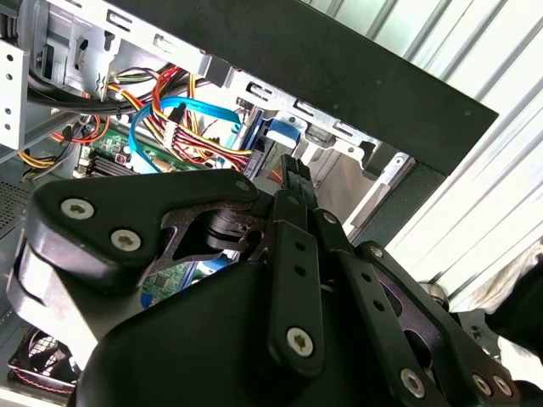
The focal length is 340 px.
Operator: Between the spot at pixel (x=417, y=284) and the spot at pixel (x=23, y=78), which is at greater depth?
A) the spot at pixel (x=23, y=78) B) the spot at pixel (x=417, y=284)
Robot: A
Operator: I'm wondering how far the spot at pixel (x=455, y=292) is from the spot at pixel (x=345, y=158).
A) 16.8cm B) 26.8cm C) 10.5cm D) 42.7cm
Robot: B
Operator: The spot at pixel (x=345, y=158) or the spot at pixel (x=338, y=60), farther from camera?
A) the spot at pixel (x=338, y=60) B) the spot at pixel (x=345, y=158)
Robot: B
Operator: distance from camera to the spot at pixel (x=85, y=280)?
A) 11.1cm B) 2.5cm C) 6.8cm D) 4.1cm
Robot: C
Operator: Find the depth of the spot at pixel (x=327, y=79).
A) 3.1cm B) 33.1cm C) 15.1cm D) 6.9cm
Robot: C
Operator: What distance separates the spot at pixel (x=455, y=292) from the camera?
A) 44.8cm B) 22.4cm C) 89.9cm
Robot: A
